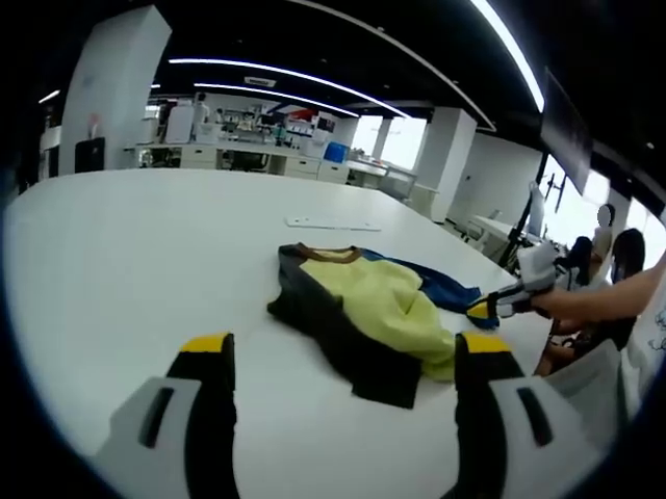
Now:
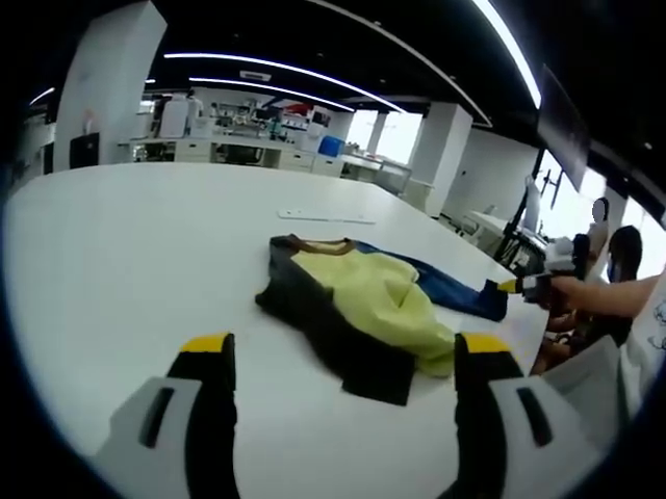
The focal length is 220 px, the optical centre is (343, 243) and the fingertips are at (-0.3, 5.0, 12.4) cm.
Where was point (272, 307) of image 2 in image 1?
[283, 315]
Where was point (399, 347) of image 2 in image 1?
[405, 353]
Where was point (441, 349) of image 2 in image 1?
[446, 354]
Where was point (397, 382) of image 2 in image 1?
[404, 386]
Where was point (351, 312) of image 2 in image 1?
[361, 320]
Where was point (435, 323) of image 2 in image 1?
[441, 329]
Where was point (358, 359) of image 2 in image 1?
[367, 364]
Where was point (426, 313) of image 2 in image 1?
[432, 319]
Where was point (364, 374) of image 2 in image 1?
[373, 379]
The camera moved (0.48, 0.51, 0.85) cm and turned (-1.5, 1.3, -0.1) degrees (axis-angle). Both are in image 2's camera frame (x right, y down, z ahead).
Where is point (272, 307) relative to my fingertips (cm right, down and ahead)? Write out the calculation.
Same point in image 1: (283, 315)
Lens distortion: small
With the camera's turn undone = (283, 315) rotated by (1.5, -1.3, 0.1) degrees = (278, 309)
Disparity in x = 278 - 272 = 6 px, too small to triangulate
Estimated depth ≈ 25.0 cm
Right of the camera ≈ -8.7 cm
Down from the camera ≈ 7.8 cm
From the fingertips = (right, down, depth) - fingertips = (-8.7, 7.8, 25.0) - (-0.3, 5.0, 12.4) = (-8.4, 2.8, 12.6) cm
If I closed now, would that point be between the fingertips? no
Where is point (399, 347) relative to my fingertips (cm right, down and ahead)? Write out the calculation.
Same point in image 1: (405, 353)
Lens distortion: too large to triangulate
Estimated depth ≈ 21.7 cm
Right of the camera ≈ 6.1 cm
Down from the camera ≈ 11.5 cm
From the fingertips = (right, down, depth) - fingertips = (6.1, 11.5, 21.7) - (-0.3, 5.0, 12.4) = (6.4, 6.5, 9.3) cm
If I closed now, would that point be between the fingertips? no
